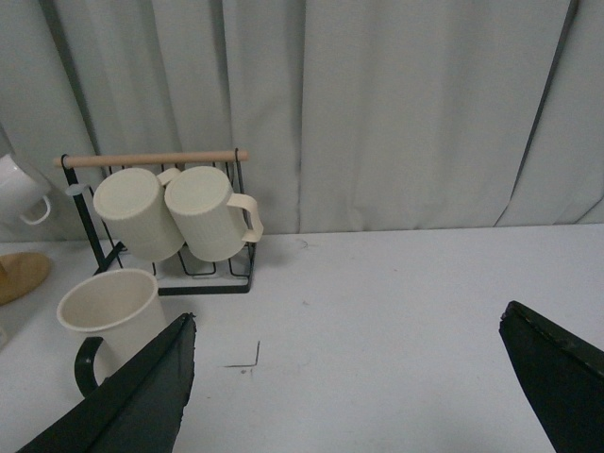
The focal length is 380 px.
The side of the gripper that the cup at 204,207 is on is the left.
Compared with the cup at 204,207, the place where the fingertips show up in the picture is lower.
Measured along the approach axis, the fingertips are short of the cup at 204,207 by 0.29 m.
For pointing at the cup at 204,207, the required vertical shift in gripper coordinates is down.
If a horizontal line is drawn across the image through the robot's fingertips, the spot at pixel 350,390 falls below it.
